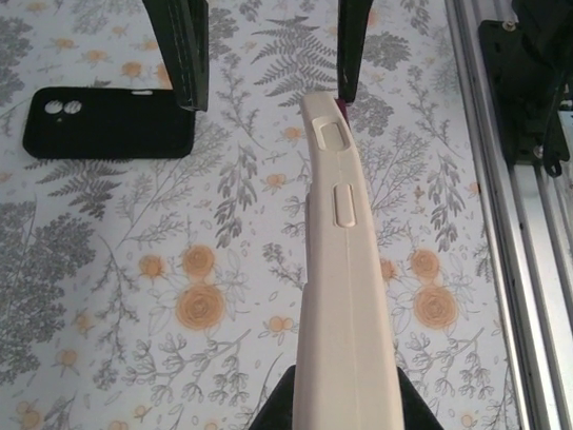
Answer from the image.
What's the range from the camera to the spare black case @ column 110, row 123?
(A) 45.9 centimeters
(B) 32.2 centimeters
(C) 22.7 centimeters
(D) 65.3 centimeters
A
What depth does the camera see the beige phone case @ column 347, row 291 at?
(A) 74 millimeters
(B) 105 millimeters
A
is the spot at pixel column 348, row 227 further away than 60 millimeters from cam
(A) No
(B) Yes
B
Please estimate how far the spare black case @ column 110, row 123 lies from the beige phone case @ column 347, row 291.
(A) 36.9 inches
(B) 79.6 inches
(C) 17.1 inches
C
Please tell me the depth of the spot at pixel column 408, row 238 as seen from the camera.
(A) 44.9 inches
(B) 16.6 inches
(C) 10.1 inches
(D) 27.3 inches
B
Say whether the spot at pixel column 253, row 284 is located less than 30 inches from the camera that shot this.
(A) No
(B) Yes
B
